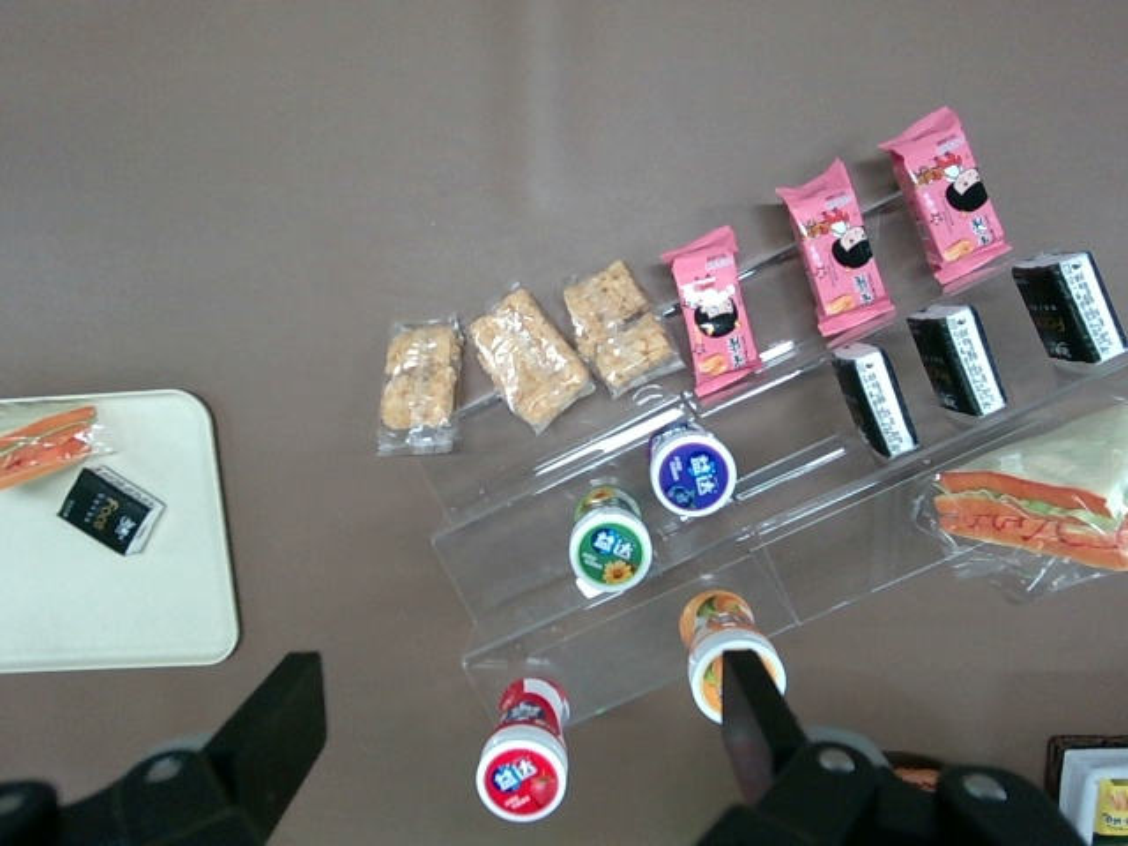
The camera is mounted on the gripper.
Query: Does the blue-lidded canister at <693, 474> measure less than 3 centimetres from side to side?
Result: no
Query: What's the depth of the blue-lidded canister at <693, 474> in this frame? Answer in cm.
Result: 44.3 centimetres
